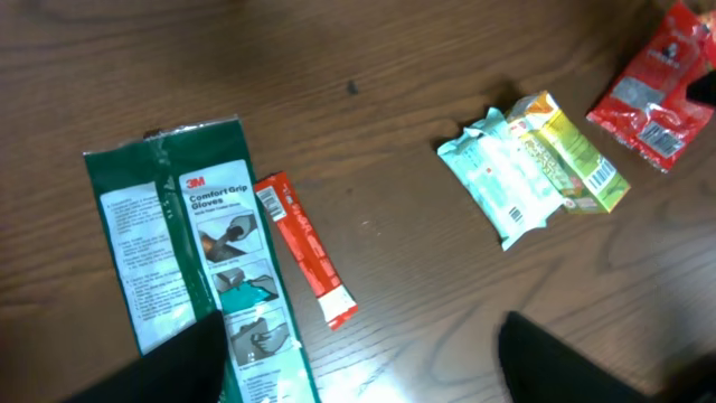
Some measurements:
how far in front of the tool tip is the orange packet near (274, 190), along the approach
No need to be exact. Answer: 24 cm
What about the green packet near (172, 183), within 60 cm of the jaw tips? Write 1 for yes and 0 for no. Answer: 1
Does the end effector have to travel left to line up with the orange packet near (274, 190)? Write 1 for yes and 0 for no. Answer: 1
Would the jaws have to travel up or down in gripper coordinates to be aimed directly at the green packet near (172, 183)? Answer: down
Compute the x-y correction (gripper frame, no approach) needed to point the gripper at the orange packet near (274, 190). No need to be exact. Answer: left: 8 cm and down: 7 cm
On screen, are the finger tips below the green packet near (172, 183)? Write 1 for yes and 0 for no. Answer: 1
